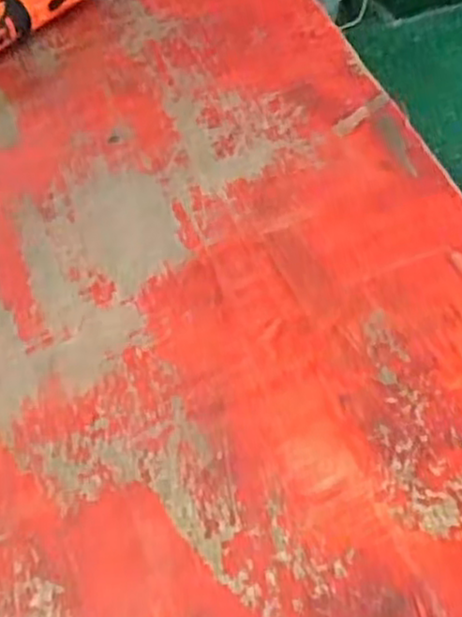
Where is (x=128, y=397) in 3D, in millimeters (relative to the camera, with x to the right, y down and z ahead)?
(-51, 44, 374)

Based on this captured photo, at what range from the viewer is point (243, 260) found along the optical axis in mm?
417

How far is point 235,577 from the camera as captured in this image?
329 mm

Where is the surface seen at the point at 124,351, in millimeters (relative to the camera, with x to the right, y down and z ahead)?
(-56, 22, 387)

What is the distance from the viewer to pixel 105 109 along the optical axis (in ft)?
1.59

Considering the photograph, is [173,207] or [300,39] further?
[300,39]

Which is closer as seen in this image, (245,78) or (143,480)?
(143,480)

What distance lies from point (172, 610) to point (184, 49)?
1.203ft

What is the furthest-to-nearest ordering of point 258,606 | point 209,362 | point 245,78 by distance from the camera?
point 245,78 → point 209,362 → point 258,606

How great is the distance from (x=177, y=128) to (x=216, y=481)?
0.767ft

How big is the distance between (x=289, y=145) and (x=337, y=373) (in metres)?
0.16

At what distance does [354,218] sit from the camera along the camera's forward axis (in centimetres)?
42.5

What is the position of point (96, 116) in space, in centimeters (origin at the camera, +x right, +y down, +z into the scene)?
(-9.0, -12.9, 48.2)

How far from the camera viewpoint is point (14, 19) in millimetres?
508

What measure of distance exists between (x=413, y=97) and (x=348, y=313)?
1.45 metres

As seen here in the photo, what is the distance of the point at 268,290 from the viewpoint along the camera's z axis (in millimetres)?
406

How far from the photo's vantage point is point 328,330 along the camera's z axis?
0.39m

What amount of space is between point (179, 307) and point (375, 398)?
0.376ft

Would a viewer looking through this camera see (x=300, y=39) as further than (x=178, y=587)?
Yes

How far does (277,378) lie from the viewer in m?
0.38

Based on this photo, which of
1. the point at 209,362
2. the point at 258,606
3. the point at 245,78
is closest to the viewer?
the point at 258,606

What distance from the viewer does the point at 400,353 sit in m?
0.38

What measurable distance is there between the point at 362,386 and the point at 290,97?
21.2cm
